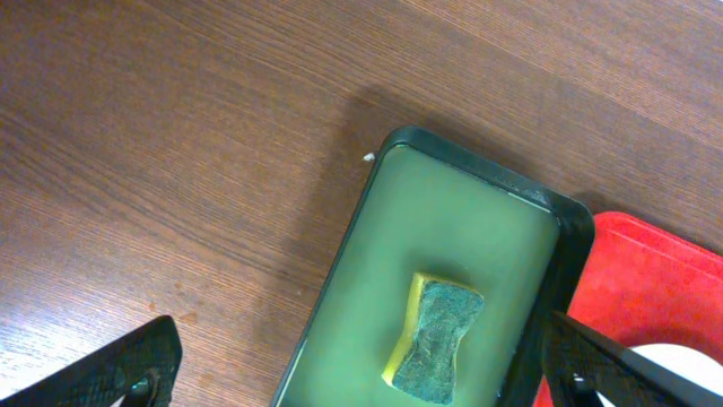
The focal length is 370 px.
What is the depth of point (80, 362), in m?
0.068
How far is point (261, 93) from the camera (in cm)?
31.3
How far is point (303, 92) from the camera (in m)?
0.317
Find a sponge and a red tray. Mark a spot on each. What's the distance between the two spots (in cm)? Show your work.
Sponge: at (445, 304), depth ≈ 29.1 cm
Red tray: at (649, 294), depth ≈ 33.7 cm
Gap across the image ≈ 20.0 cm
Depth gap = 33.7 - 29.1 = 4.6 cm
Total distance = sqrt(gap across the image^2 + depth gap^2) = sqrt(20.0^2 + 4.6^2) = 20.5 cm
